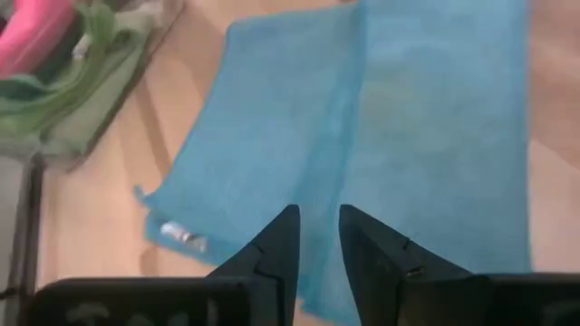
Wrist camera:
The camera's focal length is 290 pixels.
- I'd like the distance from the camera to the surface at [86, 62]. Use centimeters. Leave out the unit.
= 26.2
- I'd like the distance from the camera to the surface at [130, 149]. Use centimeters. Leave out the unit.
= 25.7
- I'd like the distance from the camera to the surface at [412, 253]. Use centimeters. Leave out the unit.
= 6.8
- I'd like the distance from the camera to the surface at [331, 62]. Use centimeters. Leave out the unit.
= 19.5
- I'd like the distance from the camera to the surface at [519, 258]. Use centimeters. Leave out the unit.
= 11.5
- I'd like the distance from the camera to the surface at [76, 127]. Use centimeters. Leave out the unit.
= 26.6
